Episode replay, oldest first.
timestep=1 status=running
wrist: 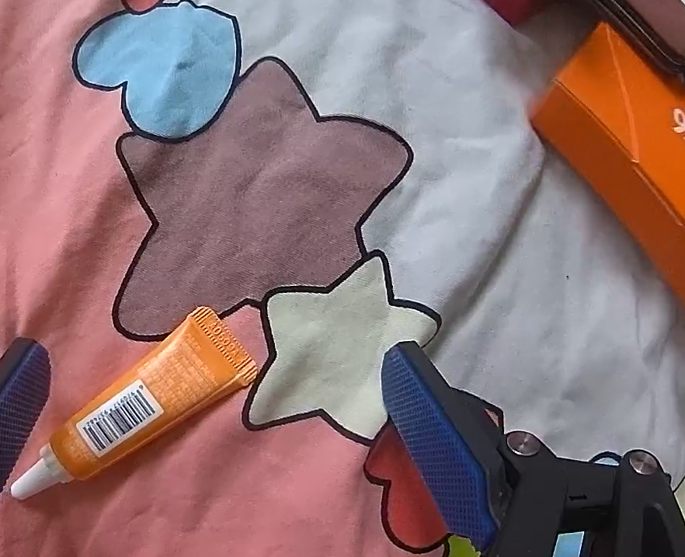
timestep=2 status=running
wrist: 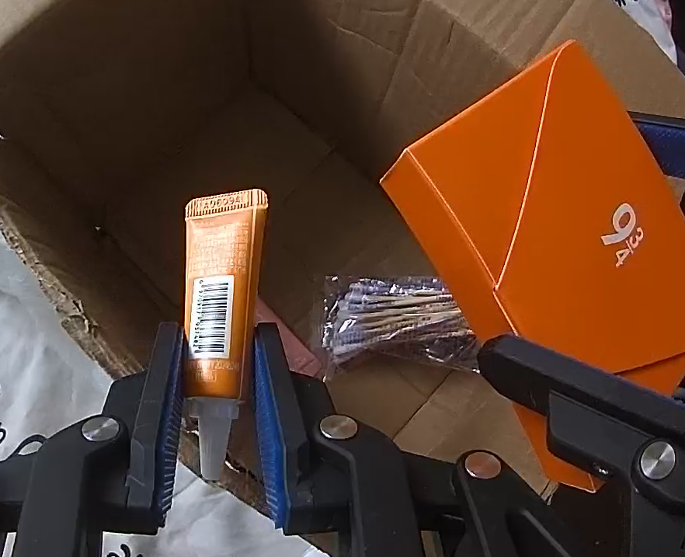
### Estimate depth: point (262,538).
10.3 in

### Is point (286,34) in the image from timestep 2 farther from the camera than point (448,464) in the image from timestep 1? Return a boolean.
true

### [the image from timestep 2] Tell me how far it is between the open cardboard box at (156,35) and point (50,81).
2.4 in

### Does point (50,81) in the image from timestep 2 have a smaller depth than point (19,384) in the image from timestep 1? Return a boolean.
false

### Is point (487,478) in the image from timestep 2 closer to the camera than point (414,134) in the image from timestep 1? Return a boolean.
true

